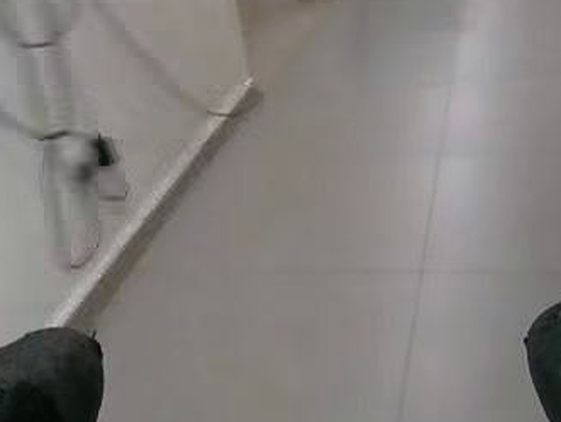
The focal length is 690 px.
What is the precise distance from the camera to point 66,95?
135.1 cm

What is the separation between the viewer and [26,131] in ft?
4.091

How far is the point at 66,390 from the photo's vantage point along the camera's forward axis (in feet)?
0.268

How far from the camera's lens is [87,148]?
4.656 feet

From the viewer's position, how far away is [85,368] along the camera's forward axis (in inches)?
3.80
